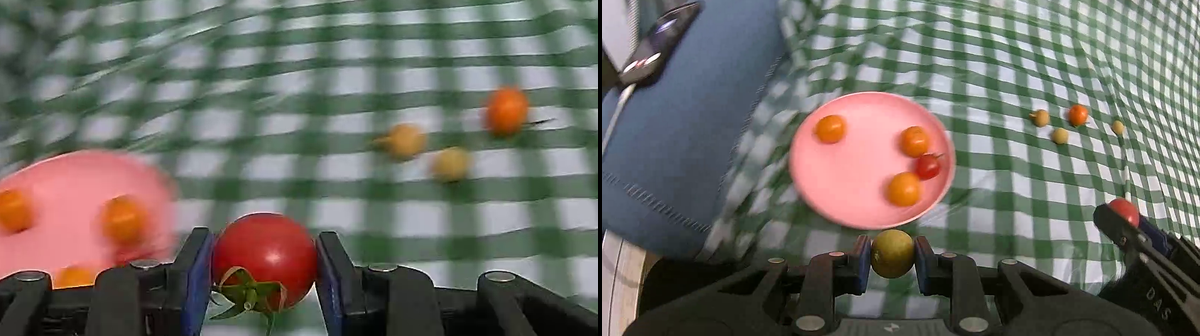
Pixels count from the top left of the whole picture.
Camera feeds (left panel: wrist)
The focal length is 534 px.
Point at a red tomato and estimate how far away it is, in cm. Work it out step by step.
Pixel: (264, 257)
Edge pixels: (250, 311), (278, 214)
Span in the image = √((278 - 250)² + (311 - 214)²) = 101 px
Real span ≈ 2.6 cm
Distance from the camera = focal length · real span / span in the image = 534 · 2.6 / 101 = 13.7 cm
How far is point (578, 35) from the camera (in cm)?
48.6
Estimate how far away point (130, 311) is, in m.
0.080
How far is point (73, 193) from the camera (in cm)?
43.0
